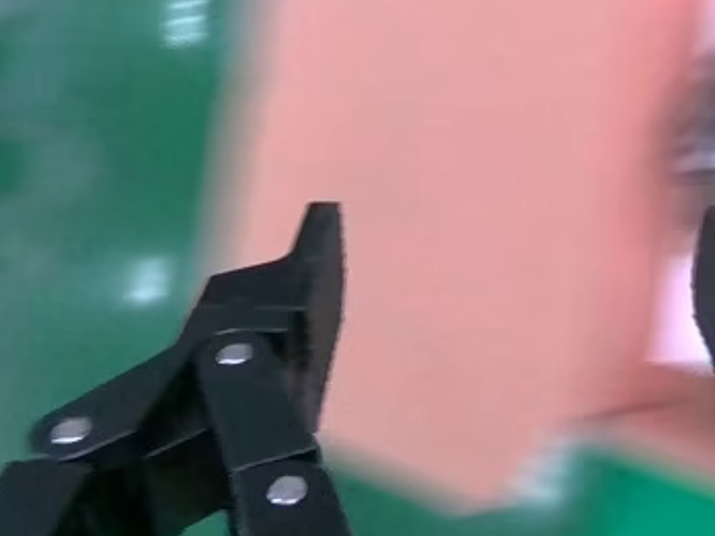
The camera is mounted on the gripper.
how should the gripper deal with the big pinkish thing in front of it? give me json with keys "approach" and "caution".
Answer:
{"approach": "move in slowly and get a sharper view before touching it", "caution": "it's too blurry to tell what it's made of, so keep any contact gentle"}
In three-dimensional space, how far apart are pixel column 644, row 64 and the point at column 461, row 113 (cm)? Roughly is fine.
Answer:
Best guess: 11 centimeters.
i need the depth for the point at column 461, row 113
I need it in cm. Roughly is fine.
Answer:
44 centimeters or so.
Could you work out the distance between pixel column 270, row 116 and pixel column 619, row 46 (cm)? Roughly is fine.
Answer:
I get 26 centimeters.
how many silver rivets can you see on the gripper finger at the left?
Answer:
there are three silver rivets on it.
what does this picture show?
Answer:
a black gripper is in front of a blurry, plain pinkish surface, with a shiny green floor around it.
